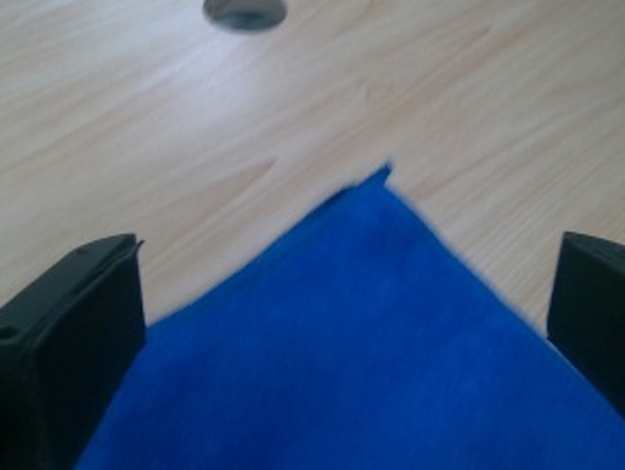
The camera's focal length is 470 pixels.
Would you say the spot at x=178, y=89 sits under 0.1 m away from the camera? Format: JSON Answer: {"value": false}
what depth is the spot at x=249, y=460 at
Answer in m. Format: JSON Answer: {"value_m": 0.143}
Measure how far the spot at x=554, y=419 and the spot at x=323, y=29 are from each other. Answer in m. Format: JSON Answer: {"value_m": 0.224}
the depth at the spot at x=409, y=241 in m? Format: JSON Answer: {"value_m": 0.195}
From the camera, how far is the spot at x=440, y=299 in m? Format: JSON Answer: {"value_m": 0.182}
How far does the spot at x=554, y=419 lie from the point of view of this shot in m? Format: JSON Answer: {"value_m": 0.162}
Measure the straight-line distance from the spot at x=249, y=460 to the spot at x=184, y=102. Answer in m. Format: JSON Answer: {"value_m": 0.162}
